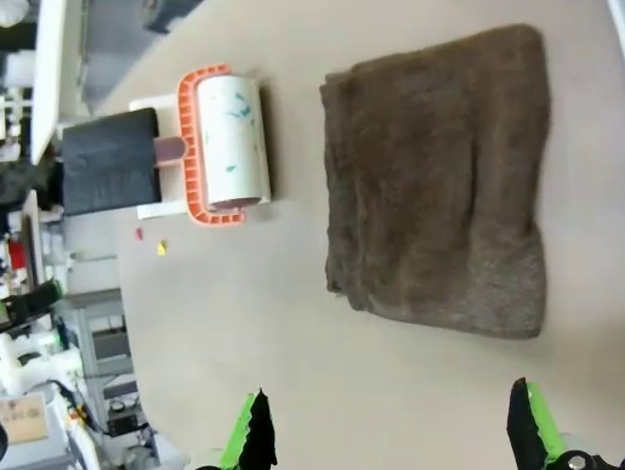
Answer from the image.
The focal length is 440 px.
The camera's distance to point x=486, y=190 comes out to 9 inches.
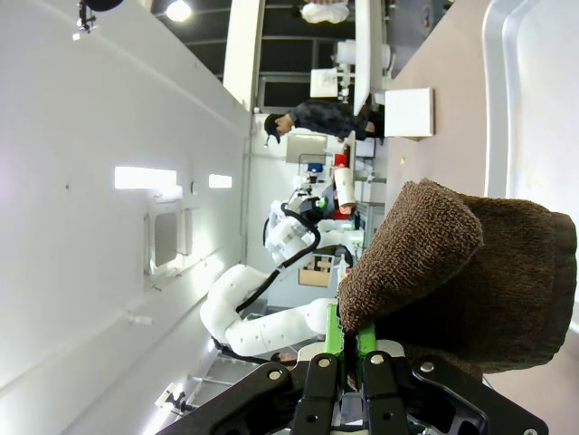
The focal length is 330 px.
The camera's distance to point x=163, y=73 comes out to 114 inches.
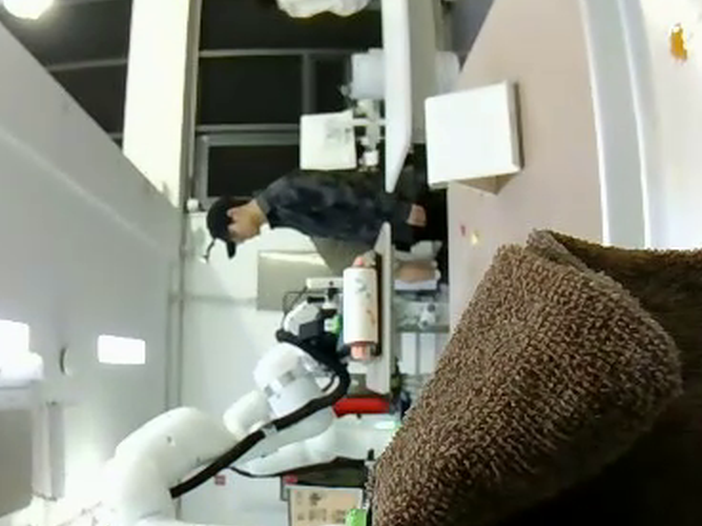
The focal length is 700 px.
The camera's distance to point x=258, y=214 comes out to 113 inches.
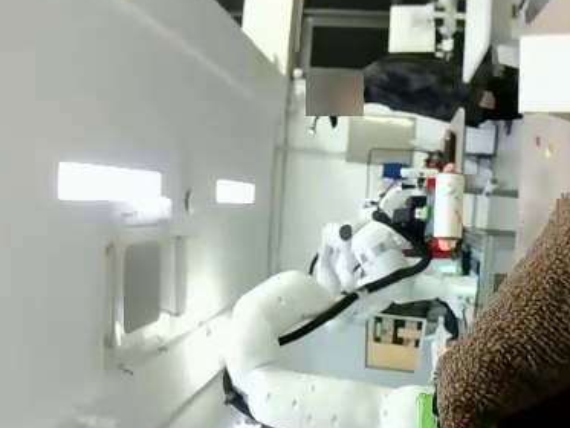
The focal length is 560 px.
The camera's distance to point x=491, y=268 comes out to 89 inches.
